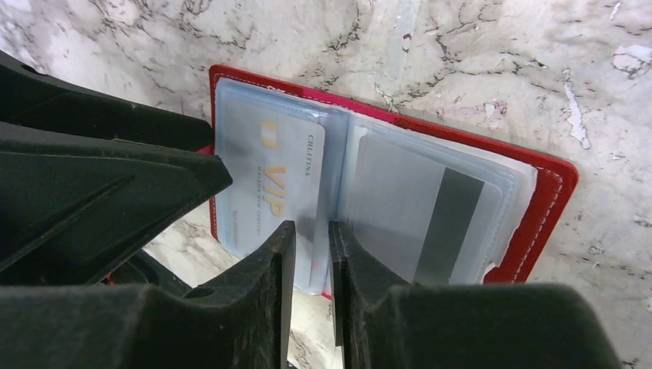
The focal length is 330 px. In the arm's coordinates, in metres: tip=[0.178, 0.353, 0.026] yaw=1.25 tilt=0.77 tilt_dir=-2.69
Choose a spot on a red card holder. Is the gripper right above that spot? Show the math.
Red card holder: pixel (557, 176)
Where the gripper would land: (313, 227)
Offset right in the picture: about 0.085 m
Offset up in the picture: about 0.037 m
Picture right, in the arm's axes = (cos(yaw), sin(yaw)) = (cos(1.25), sin(1.25)) = (0.315, 0.949)
Picture up, in the arm's axes = (-sin(yaw), cos(yaw)) = (-0.949, 0.315)
Move = offset right * picture right + offset up * picture up = 0.085 * (0.315, 0.949) + 0.037 * (-0.949, 0.315) = (-0.008, 0.092) m
Goal = tip + move = (0.178, 0.353) + (-0.008, 0.092) = (0.170, 0.445) m
Distance to move = sqrt((-0.008)^2 + 0.092^2) = 0.092 m
Lined up (within 0.02 m)? 0.092 >= 0.02, so no
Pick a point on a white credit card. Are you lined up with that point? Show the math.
White credit card: pixel (270, 151)
Where the gripper would land: (313, 227)
Offset right in the picture: about -0.022 m
Offset up in the picture: about 0.033 m
Picture right, in the arm's axes = (cos(yaw), sin(yaw)) = (cos(1.25), sin(1.25)) = (0.315, 0.949)
Picture up, in the arm's axes = (-sin(yaw), cos(yaw)) = (-0.949, 0.315)
Move = offset right * picture right + offset up * picture up = -0.022 * (0.315, 0.949) + 0.033 * (-0.949, 0.315) = (-0.038, -0.010) m
Goal = tip + move = (0.178, 0.353) + (-0.038, -0.010) = (0.140, 0.343) m
Distance to move = sqrt((-0.038)^2 + (-0.010)^2) = 0.039 m
Lined up (within 0.02 m)? 0.039 >= 0.02, so no
